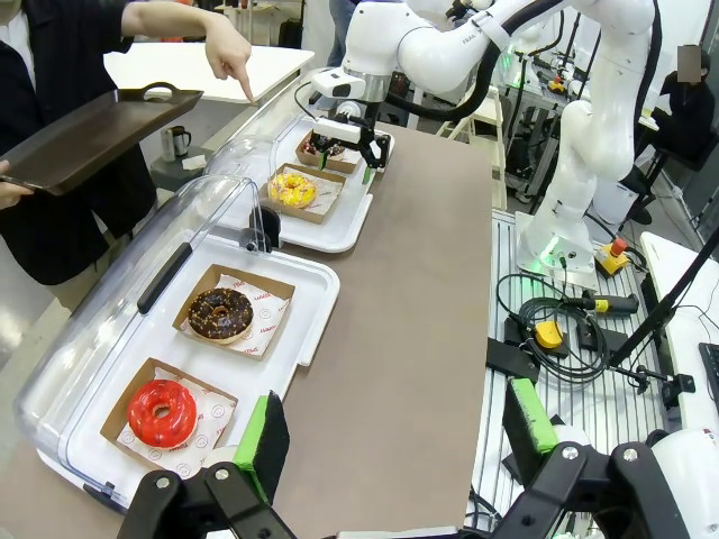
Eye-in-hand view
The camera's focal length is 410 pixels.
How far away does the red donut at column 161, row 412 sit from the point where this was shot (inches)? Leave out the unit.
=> 17.5
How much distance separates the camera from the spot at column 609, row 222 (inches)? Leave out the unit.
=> 81.9
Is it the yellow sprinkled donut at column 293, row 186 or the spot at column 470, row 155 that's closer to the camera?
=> yellow sprinkled donut at column 293, row 186
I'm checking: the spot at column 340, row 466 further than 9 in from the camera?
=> yes
